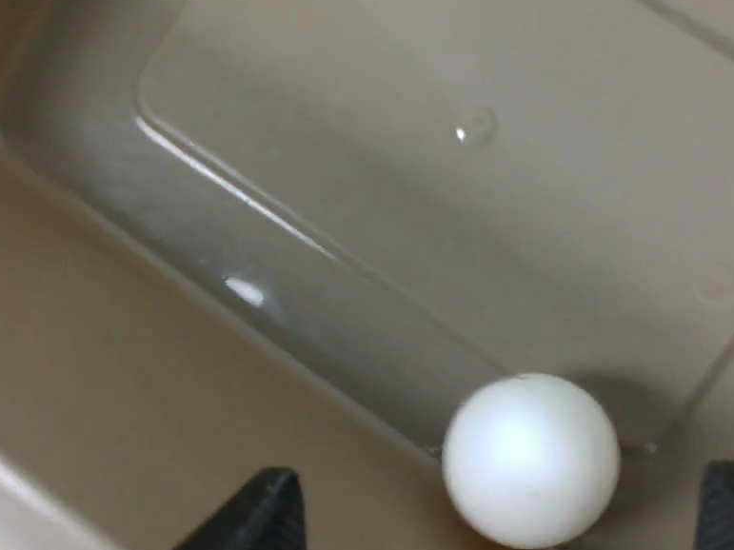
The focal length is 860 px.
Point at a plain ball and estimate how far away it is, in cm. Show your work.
Position in the image: (531, 441)
Edge pixels: (443, 461), (619, 461)
Apparent size = 619 - 443 = 176 px
True size ≈ 4.1 cm
Depth = focal length · true size / apparent size = 860 · 4.1 / 176 = 20.0 cm
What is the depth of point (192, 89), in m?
0.244
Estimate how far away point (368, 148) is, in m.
0.236
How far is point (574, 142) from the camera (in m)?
0.227
